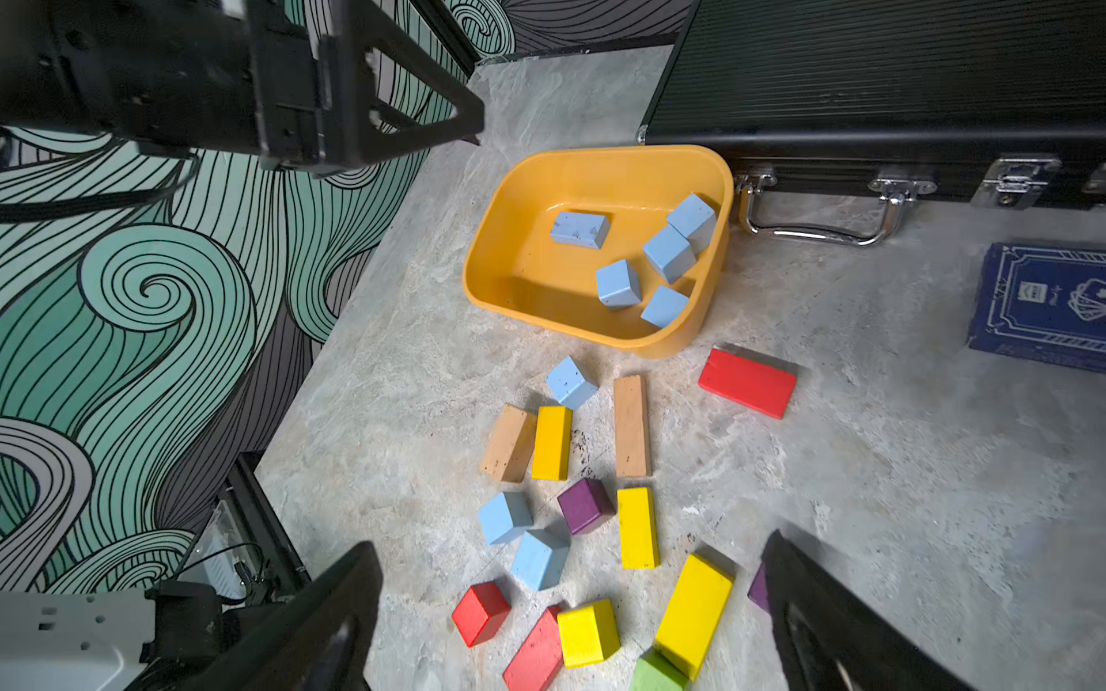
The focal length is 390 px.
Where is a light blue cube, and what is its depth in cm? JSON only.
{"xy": [543, 550], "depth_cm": 29.6}
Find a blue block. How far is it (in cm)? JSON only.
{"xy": [504, 514], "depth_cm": 32.2}
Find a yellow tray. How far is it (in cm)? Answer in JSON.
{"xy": [527, 277], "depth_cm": 43.7}
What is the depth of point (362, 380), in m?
0.531
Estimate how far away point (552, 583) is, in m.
0.305
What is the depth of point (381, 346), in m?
0.534
